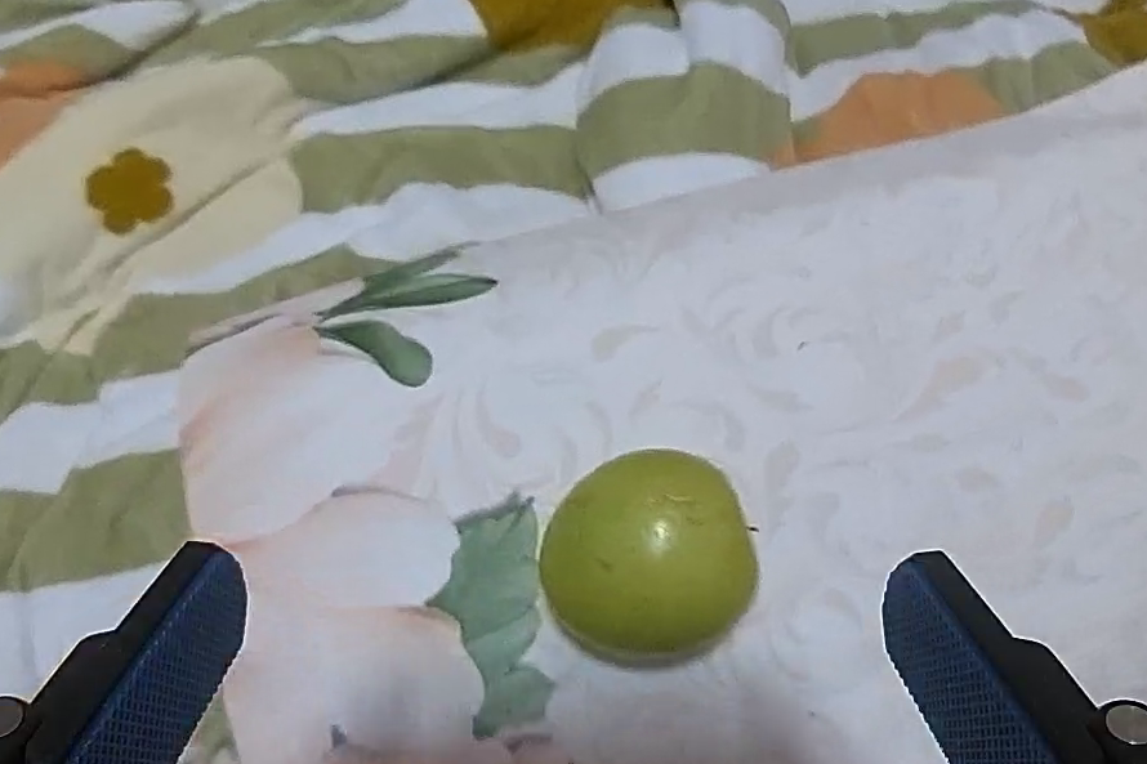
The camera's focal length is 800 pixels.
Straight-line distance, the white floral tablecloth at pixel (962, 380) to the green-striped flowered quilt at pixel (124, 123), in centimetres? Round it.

About 56 cm apart.

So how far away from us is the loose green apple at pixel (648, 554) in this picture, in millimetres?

Depth: 179 mm.

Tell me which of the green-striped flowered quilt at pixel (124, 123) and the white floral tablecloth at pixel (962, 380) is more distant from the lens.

The green-striped flowered quilt, it's more distant.

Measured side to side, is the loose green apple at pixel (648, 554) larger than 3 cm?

yes

